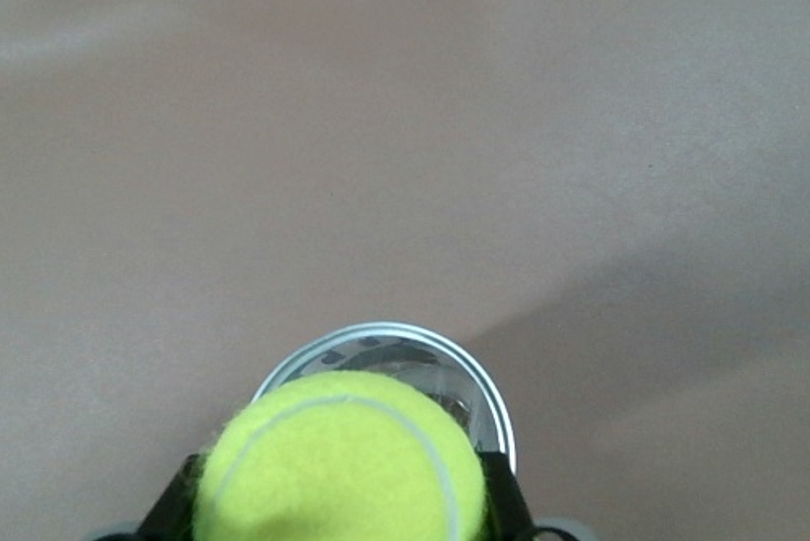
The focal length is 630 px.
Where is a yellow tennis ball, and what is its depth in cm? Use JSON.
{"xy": [340, 506], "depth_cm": 11.3}
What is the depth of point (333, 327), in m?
0.378
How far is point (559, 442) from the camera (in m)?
0.359
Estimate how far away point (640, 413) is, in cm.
35.5
